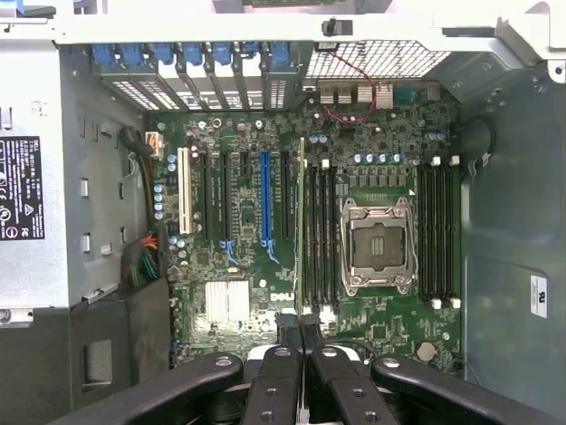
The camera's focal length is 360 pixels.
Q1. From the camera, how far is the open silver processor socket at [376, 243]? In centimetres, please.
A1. About 37.3 cm.

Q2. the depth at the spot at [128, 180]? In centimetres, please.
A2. About 32.5 cm.

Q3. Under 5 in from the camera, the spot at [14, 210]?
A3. No.

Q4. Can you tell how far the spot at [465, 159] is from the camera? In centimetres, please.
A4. About 36.9 cm.

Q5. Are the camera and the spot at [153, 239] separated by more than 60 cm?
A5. No.

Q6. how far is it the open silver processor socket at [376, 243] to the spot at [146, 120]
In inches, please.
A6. About 10.6 in.

